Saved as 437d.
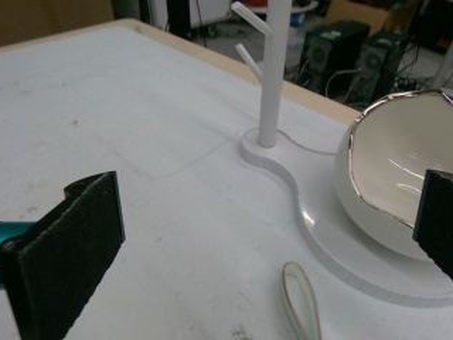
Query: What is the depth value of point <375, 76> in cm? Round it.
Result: 154
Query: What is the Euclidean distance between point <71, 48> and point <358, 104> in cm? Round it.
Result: 146
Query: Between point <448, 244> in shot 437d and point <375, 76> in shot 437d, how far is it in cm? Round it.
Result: 169
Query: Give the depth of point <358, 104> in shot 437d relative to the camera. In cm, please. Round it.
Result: 163
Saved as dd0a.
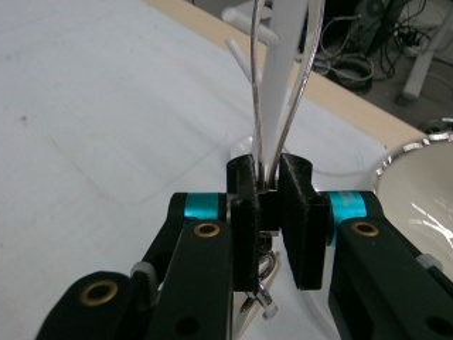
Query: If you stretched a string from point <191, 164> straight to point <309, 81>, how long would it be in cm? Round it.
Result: 21
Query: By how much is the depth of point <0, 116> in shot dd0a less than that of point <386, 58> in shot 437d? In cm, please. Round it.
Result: 118
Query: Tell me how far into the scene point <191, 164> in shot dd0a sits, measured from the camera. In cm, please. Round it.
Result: 30
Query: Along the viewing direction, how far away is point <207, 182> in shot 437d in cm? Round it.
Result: 32
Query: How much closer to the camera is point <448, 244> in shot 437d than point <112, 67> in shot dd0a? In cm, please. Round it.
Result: 29
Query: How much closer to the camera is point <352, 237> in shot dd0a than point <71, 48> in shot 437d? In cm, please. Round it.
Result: 51
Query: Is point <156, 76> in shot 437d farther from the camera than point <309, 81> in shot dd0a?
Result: Yes.
